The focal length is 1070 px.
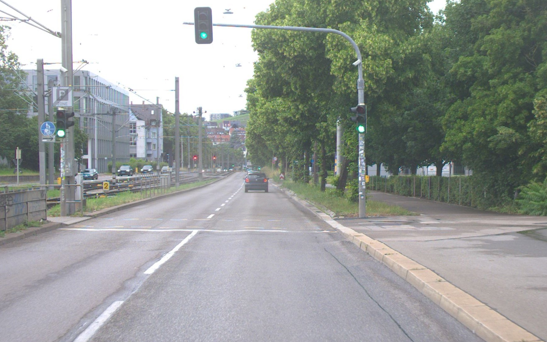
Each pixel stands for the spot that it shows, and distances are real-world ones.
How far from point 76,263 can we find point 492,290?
24.1 feet

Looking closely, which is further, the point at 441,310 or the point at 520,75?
the point at 520,75

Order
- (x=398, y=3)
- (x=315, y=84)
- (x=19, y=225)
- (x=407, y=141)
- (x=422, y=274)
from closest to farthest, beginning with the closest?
(x=422, y=274)
(x=19, y=225)
(x=398, y=3)
(x=315, y=84)
(x=407, y=141)

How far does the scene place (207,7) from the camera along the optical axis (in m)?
30.4

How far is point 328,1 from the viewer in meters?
38.1

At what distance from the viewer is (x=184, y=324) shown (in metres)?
10.3

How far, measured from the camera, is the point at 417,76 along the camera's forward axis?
118ft

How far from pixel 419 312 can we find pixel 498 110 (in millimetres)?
22487

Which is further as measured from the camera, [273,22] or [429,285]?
[273,22]

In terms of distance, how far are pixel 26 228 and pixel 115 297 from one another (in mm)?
11822

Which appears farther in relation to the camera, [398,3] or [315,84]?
[315,84]

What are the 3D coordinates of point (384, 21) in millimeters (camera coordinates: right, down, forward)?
(3778, -5041, 36460)

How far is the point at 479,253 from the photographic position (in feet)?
54.7

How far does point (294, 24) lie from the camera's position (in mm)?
36736

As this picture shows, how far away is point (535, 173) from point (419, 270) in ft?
62.2

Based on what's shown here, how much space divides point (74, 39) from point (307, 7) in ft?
30.6

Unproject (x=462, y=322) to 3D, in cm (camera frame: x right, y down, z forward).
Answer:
(181, 144, 1029)

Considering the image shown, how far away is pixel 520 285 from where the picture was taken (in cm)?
1233

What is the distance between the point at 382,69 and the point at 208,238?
13.1 m

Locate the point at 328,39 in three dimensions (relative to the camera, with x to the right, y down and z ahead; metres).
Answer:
(1.92, -4.59, 37.65)

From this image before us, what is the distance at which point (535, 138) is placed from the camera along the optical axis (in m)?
31.1

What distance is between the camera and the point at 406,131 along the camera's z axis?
5970 cm

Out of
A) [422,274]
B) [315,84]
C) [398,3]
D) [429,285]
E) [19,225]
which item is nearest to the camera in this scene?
[429,285]
